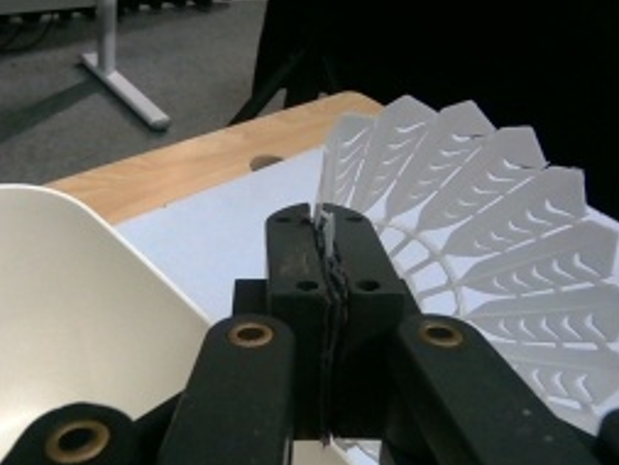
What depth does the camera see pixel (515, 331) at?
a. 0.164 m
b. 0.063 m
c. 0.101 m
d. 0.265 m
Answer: a. 0.164 m
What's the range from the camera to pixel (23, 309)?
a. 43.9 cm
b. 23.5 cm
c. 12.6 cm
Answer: b. 23.5 cm
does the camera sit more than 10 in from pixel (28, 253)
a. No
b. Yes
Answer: a. No
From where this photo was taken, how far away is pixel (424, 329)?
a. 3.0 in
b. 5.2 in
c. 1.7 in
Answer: a. 3.0 in
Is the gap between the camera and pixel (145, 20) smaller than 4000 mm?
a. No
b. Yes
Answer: b. Yes
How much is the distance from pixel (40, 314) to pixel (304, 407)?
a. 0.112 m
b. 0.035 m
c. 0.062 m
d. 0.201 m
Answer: d. 0.201 m
